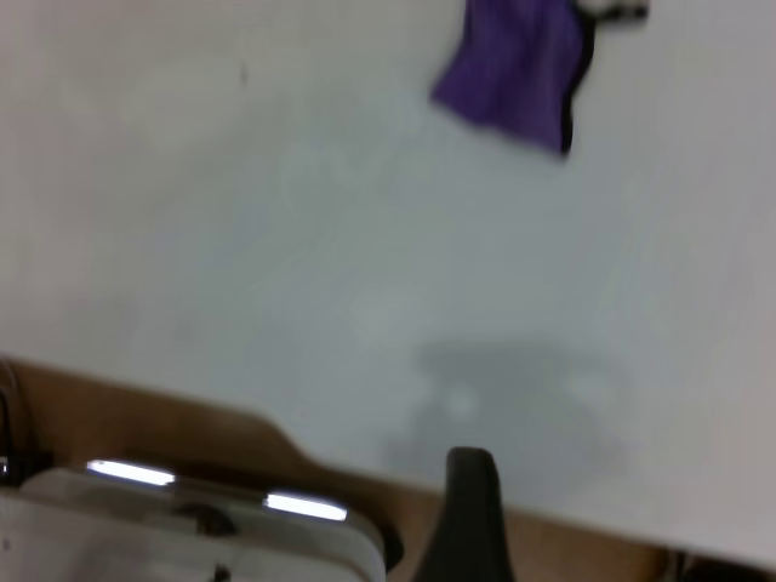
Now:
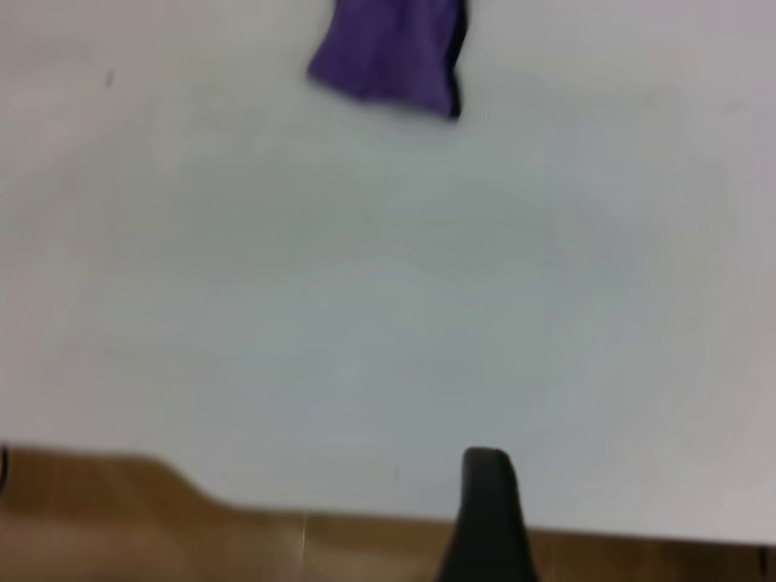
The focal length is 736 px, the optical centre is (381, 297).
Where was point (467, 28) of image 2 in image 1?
[591, 62]
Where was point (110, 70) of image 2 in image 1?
[249, 67]
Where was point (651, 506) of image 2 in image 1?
[669, 534]
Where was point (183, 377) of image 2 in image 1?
[292, 366]
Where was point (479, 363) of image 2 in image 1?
[545, 391]
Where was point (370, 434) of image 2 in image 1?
[442, 438]
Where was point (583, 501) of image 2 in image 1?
[612, 521]
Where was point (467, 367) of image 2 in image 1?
[533, 394]
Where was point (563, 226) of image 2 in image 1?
[644, 276]
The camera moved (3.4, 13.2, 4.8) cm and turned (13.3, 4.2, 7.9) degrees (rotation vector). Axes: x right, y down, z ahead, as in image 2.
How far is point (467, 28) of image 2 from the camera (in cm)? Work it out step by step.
Same point in image 1: (591, 62)
Lens distortion: small
Corrected for the turn = (591, 62) rotated by (-13.3, -4.2, -7.9) degrees = (505, 221)
Parallax in y = 221 - 28 = 193 px
Pixels from centre = 221 - 297 = -76 px
Depth = (focal length × move down - pixels from centre × move ahead) / parallax = (736 × 13.2 - (-76) × 4.8) / 193 = (9715.2 - (-364.8)) / 193 = 10080 / 193 = 52.2 cm
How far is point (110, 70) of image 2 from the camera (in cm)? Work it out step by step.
Same point in image 1: (249, 67)
Lens distortion: small
Corrected for the turn = (249, 67) rotated by (-13.3, -4.2, -7.9) degrees = (181, 265)
Parallax in y = 265 - 70 = 195 px
Pixels from centre = 265 - 297 = -32 px
Depth = (focal length × move down - pixels from centre × move ahead) / parallax = (736 × 13.2 - (-32) × 4.8) / 195 = (9715.2 - (-153.6)) / 195 = 9868.8 / 195 = 50.6 cm
